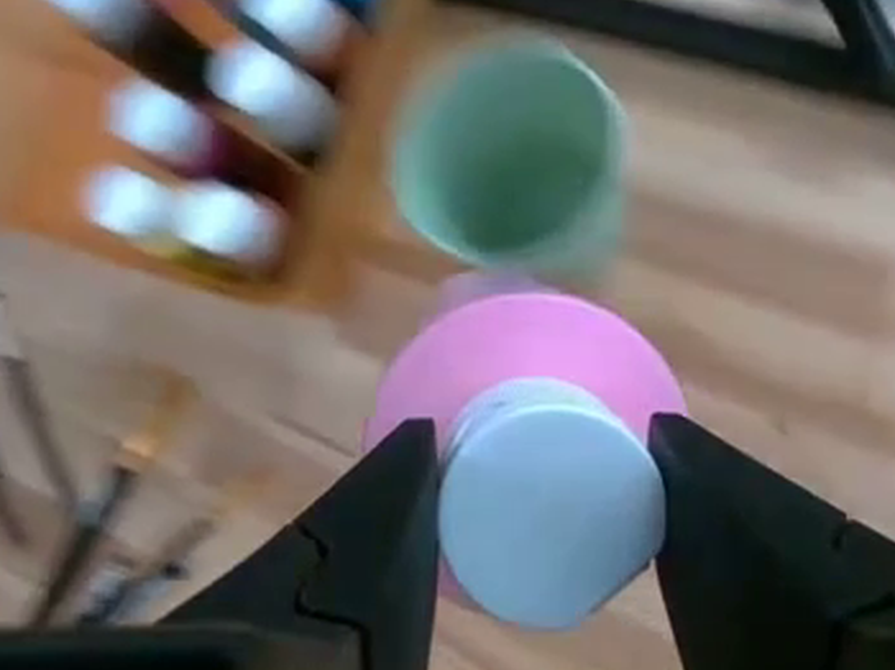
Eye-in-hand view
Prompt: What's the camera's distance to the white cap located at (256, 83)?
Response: about 32.7 cm

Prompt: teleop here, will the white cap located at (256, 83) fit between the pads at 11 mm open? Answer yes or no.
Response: no

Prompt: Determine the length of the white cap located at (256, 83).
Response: about 5.4 cm

